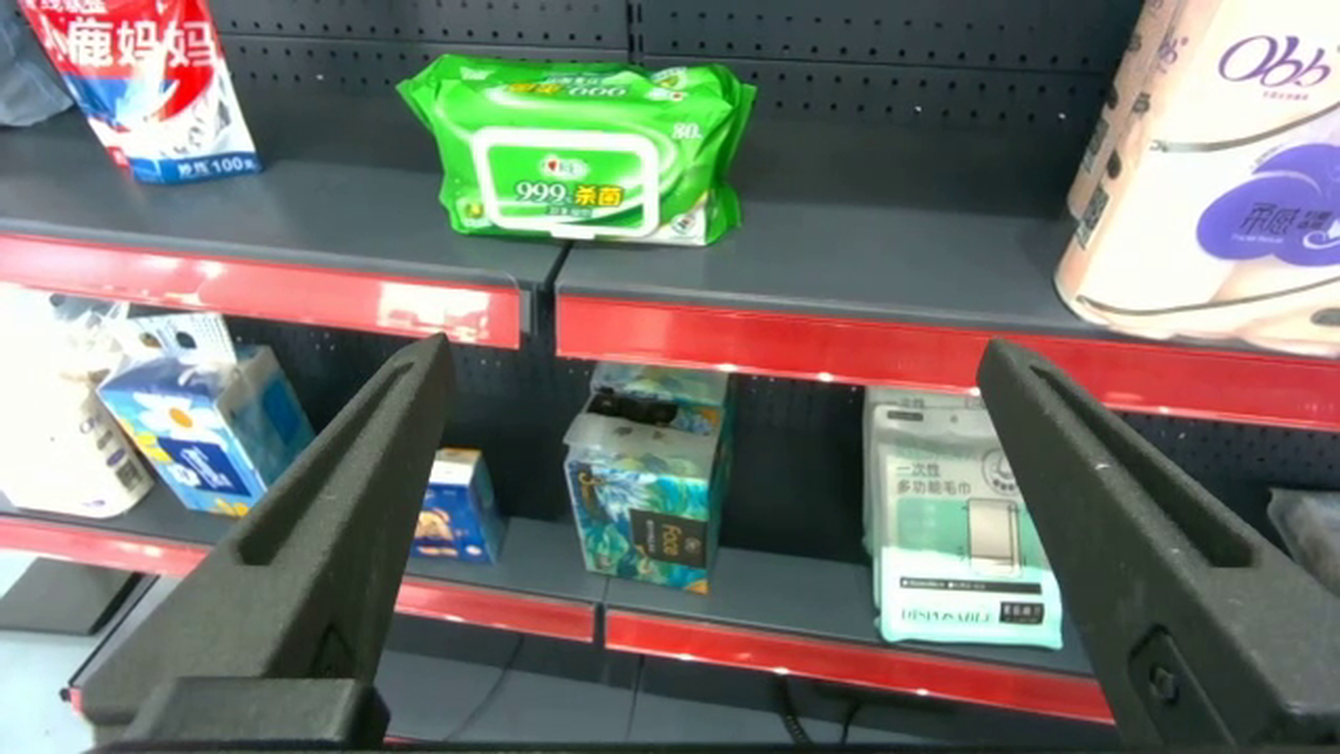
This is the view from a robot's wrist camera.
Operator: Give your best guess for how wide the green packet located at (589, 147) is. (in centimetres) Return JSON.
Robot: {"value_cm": 11.1}
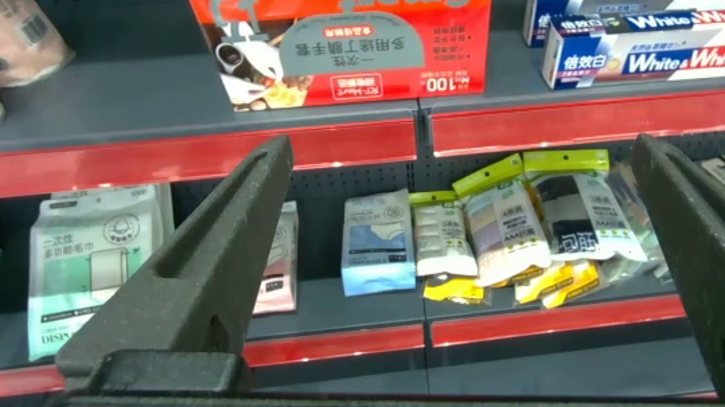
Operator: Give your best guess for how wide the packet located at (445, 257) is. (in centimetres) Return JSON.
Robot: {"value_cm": 9.1}
